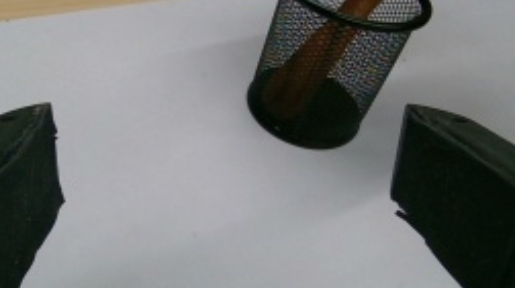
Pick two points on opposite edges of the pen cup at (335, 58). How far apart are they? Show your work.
Physical span ≈ 7.5 cm
Edge pixels: (271, 22), (380, 83)
Apparent span = √((380 - 271)² + (83 - 22)²) = 125 px
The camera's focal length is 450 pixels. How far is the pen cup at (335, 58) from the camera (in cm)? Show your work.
Distance from the camera = focal length × physical span / apparent span = 450 × 7.5 / 125 = 27.0 cm
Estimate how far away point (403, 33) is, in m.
0.24
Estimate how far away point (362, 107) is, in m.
0.28
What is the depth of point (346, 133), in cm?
29.7
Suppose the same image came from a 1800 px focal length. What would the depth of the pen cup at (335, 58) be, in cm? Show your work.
Distance from the camera = focal length × physical span / apparent span = 1800 × 7.5 / 125 = 108.0 cm
